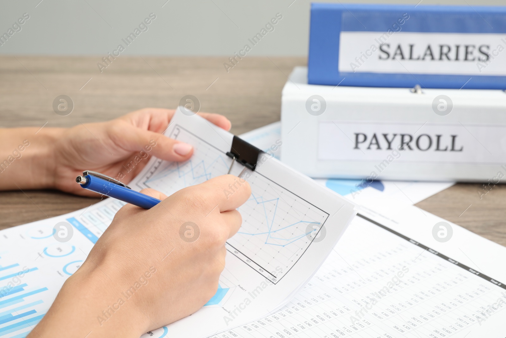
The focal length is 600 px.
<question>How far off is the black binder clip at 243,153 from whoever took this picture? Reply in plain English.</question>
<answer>The black binder clip at 243,153 sits 52.0 cm from the camera.</answer>
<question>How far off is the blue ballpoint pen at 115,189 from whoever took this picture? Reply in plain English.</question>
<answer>The blue ballpoint pen at 115,189 sits 43.2 cm from the camera.</answer>
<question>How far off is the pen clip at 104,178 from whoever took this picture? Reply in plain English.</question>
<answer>The pen clip at 104,178 sits 44.3 cm from the camera.</answer>
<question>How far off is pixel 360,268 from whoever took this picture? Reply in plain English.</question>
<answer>Pixel 360,268 sits 48.1 cm from the camera.</answer>
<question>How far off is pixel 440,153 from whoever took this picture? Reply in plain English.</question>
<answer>Pixel 440,153 sits 59.5 cm from the camera.</answer>
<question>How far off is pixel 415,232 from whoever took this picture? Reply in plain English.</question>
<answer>Pixel 415,232 sits 52.7 cm from the camera.</answer>
